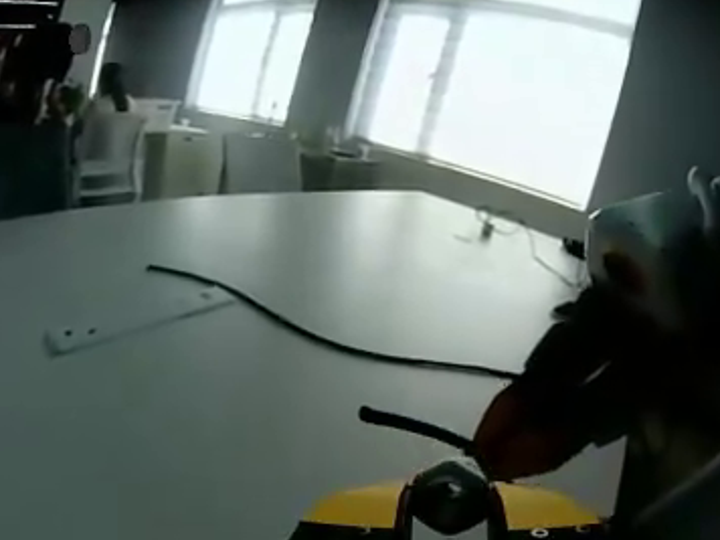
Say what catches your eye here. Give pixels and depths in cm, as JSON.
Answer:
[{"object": "gland", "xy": [445, 498], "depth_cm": 10.8}]

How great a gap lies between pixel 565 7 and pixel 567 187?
1.188m

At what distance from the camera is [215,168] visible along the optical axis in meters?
3.628

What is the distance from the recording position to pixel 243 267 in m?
0.770

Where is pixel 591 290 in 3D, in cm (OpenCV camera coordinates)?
(13.7, 1.1, 22.7)

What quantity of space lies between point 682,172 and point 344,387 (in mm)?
2174

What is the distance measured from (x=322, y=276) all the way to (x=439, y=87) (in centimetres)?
233.0

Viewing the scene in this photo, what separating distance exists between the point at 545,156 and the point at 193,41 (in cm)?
446.0

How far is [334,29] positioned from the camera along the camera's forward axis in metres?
3.175

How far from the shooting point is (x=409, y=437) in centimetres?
41.6

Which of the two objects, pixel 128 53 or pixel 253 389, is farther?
pixel 128 53

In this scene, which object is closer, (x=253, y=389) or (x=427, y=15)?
(x=253, y=389)

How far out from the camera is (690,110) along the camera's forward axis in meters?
1.633

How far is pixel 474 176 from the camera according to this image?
254.1cm

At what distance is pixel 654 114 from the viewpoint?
177.2 cm

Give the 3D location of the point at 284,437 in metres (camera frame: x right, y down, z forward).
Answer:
(-0.078, 0.159, 0.387)

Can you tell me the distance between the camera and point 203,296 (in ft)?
2.072
